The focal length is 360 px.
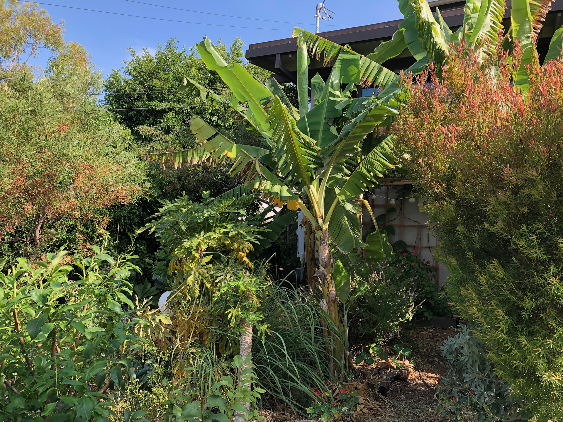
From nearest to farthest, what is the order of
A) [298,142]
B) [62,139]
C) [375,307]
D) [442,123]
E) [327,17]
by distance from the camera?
[442,123] → [298,142] → [375,307] → [62,139] → [327,17]

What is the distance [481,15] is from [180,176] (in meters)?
6.91

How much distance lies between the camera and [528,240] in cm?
237

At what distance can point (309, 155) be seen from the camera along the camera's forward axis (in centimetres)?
419

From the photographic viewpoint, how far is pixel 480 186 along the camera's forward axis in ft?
8.80

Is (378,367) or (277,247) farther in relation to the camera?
(277,247)

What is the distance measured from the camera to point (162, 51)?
1784 cm

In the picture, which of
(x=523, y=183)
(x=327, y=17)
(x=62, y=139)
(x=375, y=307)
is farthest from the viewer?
(x=327, y=17)

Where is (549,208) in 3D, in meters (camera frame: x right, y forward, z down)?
(1.75, 2.37, -0.01)

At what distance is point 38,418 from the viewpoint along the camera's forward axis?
1964mm

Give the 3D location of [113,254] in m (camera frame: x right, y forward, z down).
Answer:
(-3.90, 8.46, 1.01)

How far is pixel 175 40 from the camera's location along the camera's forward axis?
18.1 meters

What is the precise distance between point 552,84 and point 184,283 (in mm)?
3771

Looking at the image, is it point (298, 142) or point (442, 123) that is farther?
point (298, 142)

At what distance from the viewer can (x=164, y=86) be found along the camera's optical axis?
1689cm

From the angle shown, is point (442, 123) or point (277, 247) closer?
point (442, 123)

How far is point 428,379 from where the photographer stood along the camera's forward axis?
14.5ft

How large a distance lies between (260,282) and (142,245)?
5.40 m

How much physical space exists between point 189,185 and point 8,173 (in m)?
3.89

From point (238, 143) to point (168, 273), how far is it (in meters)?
4.10

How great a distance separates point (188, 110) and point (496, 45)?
14.1m

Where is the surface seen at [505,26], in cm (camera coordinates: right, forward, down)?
(393, 639, -324)

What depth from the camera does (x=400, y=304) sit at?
15.7 ft
